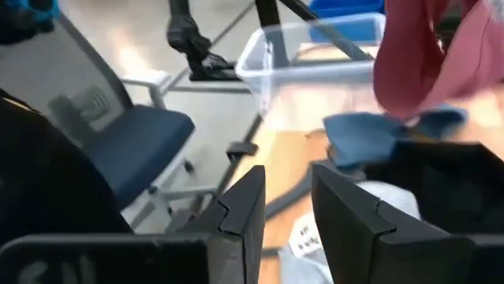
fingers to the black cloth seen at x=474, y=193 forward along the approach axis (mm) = 182
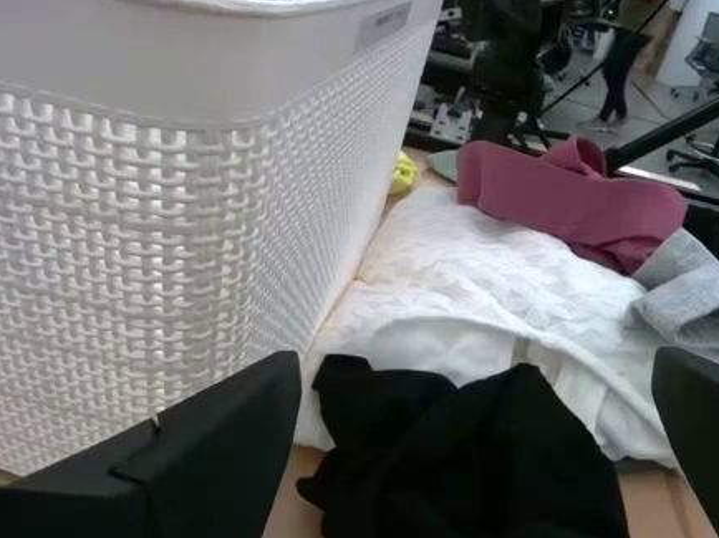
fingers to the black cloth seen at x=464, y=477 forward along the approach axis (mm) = 89
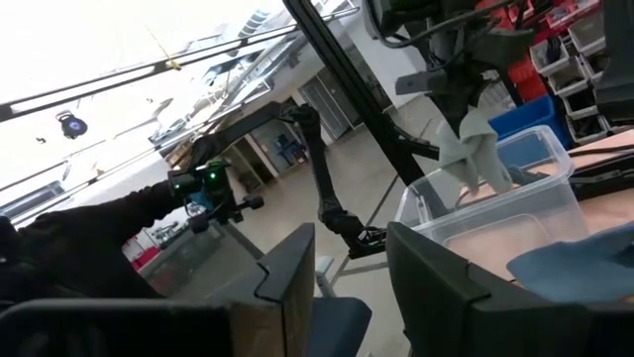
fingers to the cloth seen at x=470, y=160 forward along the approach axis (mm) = 343
